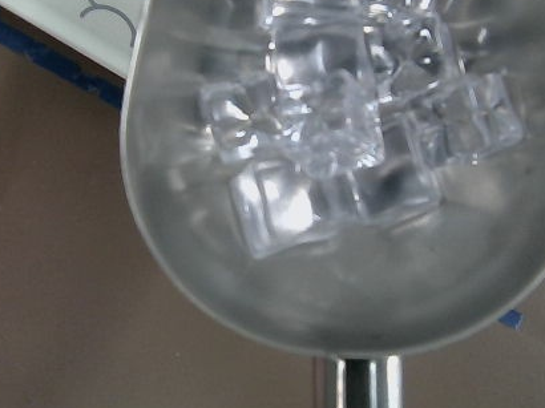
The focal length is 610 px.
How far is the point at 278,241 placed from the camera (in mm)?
136

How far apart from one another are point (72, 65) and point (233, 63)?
18.5 centimetres

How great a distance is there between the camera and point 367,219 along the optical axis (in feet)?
0.451

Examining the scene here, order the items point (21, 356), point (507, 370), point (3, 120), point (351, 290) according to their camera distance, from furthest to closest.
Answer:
point (507, 370), point (21, 356), point (3, 120), point (351, 290)

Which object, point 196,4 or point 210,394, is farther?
point 210,394

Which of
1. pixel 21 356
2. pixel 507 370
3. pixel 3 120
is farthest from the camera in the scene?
pixel 507 370

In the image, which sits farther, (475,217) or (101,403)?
(101,403)

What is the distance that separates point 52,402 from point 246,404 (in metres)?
0.104

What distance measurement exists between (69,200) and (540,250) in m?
0.241

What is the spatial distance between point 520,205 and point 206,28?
85mm

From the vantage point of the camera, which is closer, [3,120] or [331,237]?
[331,237]

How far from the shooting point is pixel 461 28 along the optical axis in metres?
0.151

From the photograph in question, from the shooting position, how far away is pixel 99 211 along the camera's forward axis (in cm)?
31.7

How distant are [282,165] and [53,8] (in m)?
0.206

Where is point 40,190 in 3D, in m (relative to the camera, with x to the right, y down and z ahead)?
(-0.116, -0.007, 0.313)

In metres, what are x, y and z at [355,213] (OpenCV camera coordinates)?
(0.019, 0.002, 0.138)

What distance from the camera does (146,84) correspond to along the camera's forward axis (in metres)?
0.139

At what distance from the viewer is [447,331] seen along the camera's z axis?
0.408ft

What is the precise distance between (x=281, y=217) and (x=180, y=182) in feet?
0.077

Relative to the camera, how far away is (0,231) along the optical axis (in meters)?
0.316

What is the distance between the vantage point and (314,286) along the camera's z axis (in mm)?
130

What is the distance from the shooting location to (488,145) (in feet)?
0.469

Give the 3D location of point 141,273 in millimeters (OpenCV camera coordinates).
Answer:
(-68, 36, 325)
